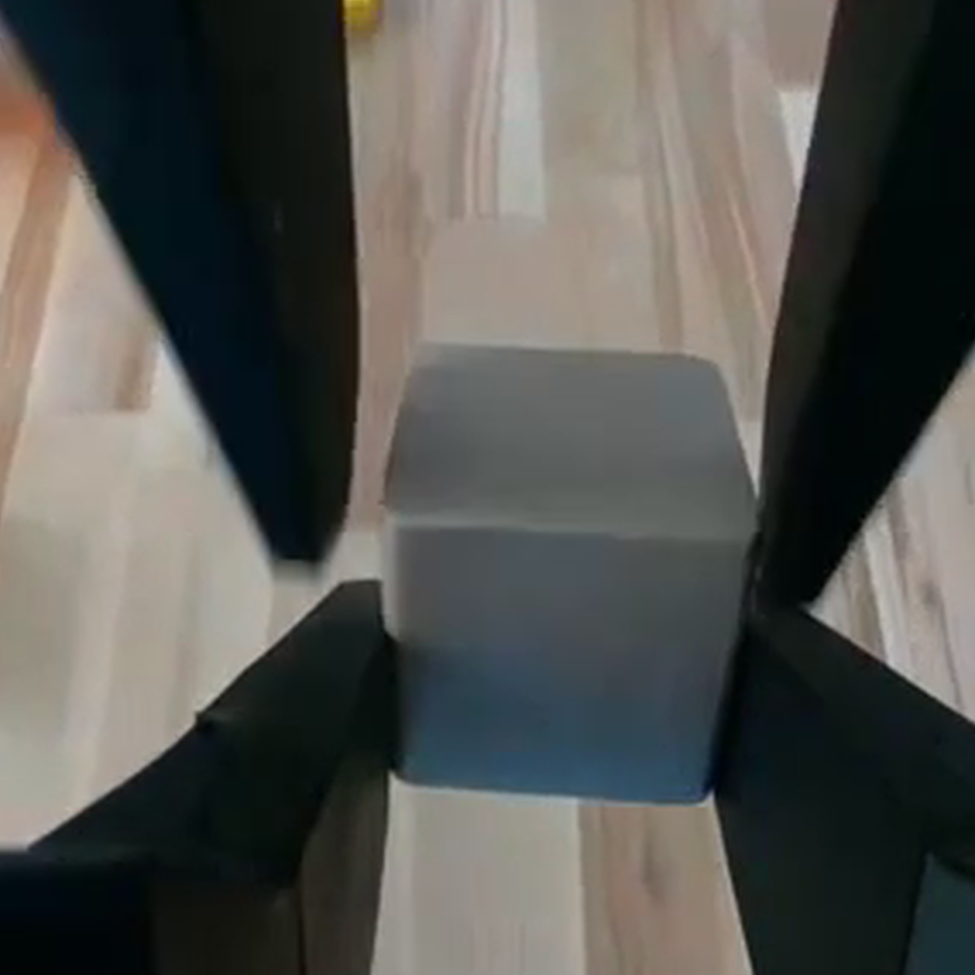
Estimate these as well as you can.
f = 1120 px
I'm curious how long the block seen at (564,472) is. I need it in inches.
That's around 1.5 in.

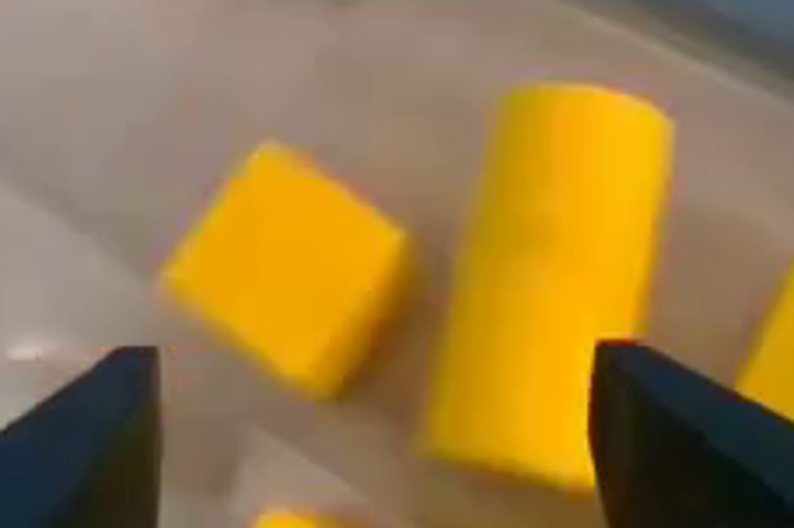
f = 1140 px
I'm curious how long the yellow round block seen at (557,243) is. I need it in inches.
That's around 2.5 in.

